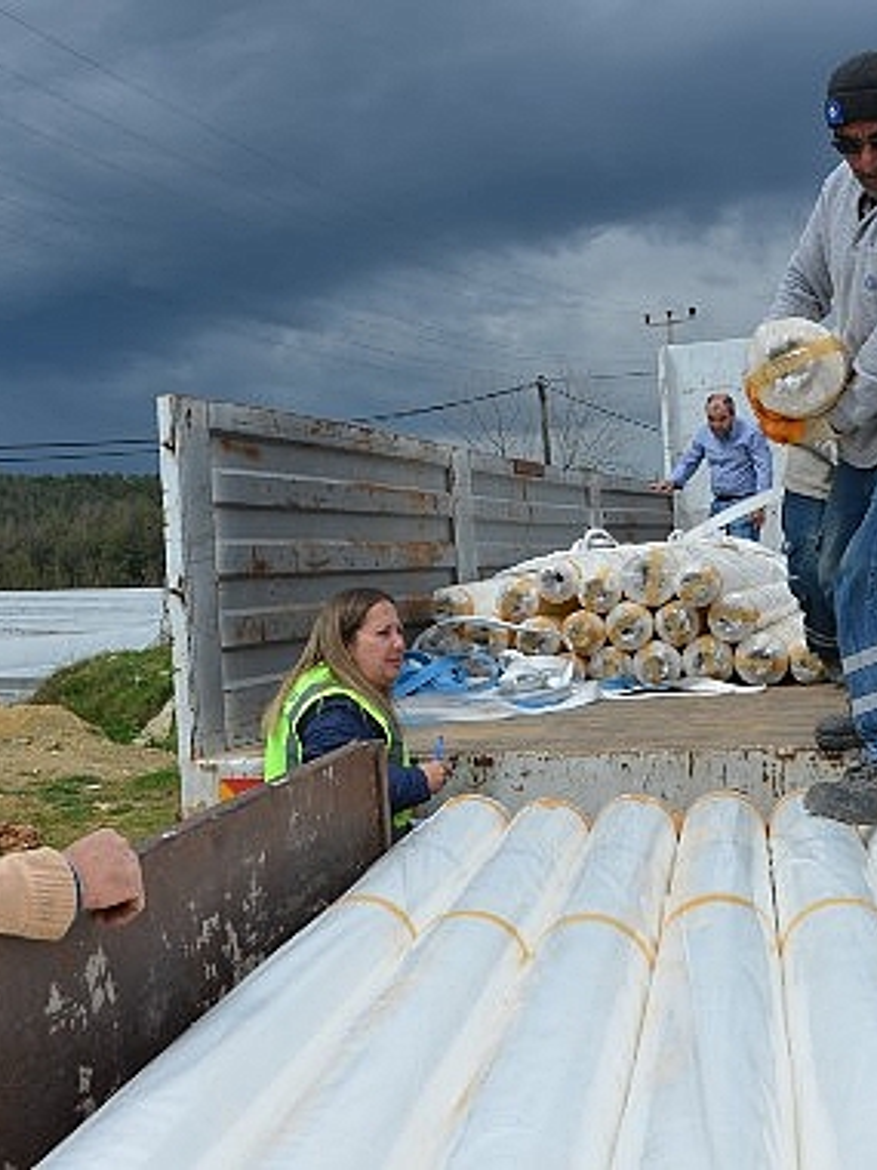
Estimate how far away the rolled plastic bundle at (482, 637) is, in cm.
593.0
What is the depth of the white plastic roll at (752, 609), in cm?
575.4
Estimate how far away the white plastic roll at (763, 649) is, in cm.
555.1
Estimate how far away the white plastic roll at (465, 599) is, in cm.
610.5
